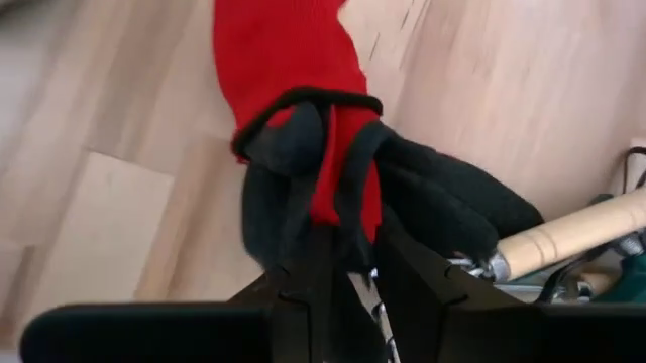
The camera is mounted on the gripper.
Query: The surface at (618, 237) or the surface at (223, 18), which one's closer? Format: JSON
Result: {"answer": "surface at (223, 18)"}
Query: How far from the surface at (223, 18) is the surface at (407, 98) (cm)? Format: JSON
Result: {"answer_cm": 9.7}
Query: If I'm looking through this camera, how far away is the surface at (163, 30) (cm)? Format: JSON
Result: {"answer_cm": 16.0}
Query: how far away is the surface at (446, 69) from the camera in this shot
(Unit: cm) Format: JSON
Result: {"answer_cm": 17.6}
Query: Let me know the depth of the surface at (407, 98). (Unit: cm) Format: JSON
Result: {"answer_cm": 17.4}
